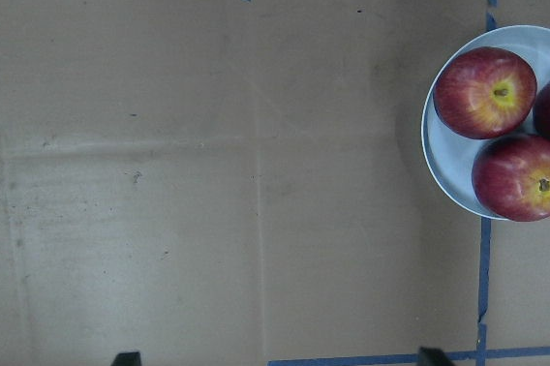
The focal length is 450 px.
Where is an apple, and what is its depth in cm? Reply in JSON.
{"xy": [485, 89], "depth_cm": 36.8}
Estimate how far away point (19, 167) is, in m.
0.445
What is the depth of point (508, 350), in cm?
48.2
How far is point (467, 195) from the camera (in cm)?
44.2
